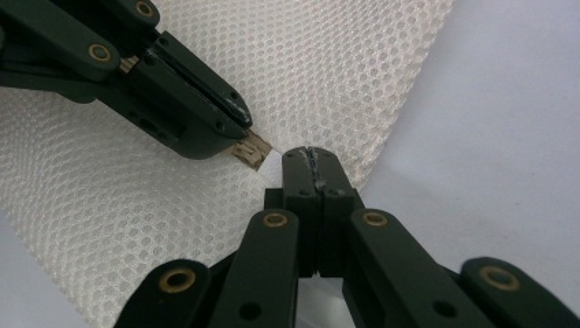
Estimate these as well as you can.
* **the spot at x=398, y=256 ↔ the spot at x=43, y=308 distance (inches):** 5
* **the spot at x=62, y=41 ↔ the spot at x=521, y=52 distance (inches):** 6
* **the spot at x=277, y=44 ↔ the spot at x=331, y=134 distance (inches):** 2
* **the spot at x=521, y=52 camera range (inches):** 5
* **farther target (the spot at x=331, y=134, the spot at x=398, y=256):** spot at x=331, y=134
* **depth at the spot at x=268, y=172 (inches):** 4
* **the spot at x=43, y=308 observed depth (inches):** 5
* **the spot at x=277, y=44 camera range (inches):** 5
